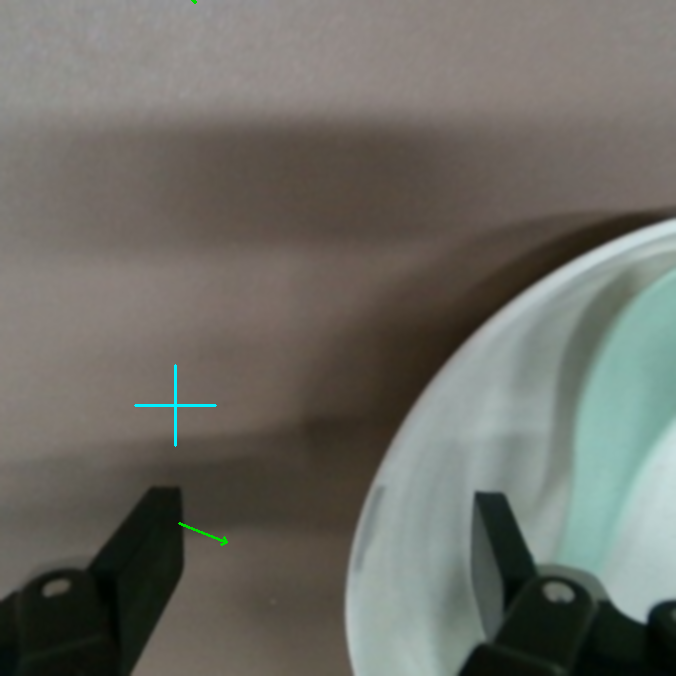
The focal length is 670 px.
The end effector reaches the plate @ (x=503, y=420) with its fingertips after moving 1.9 inches to the right, 0.9 inches up and 0.9 inches forward.
